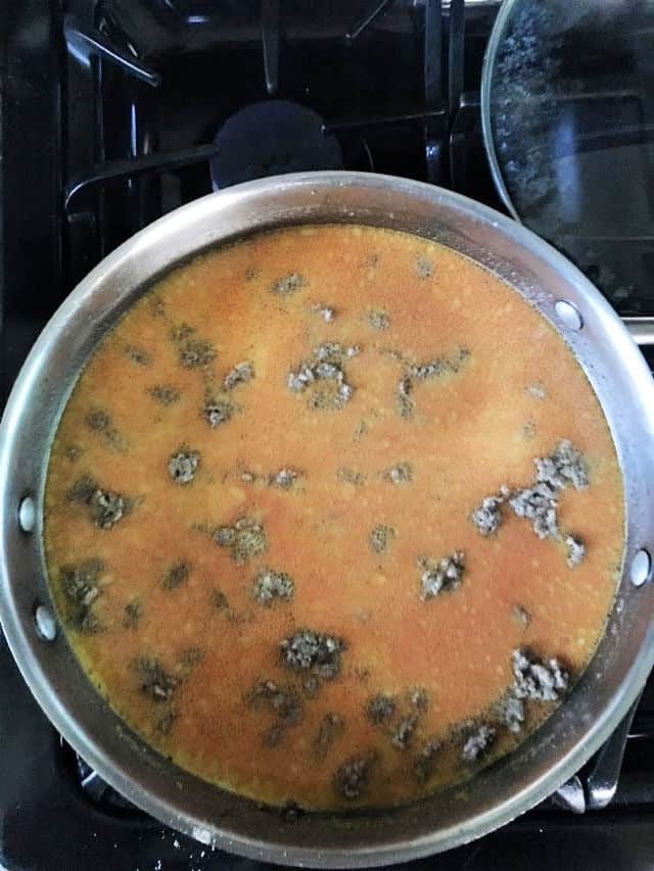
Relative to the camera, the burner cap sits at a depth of 79 cm.
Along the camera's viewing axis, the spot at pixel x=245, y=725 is 73 cm out.
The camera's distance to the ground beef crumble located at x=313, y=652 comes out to 74 cm.
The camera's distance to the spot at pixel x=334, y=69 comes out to 82 cm.
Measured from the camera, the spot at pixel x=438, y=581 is 74 cm away.
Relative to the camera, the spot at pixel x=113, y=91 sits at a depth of 80 cm.
